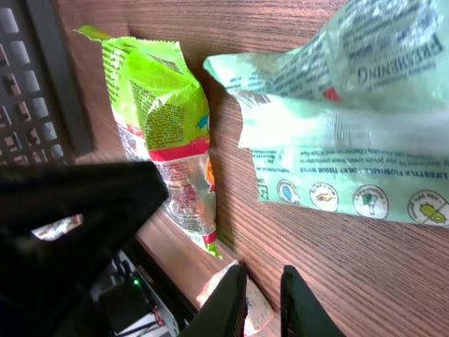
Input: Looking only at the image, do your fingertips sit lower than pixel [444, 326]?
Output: No.
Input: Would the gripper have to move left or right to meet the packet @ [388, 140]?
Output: Right.
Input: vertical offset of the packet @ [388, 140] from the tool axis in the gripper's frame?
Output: Up: 4.1 cm.
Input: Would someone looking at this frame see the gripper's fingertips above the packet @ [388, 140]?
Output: No.
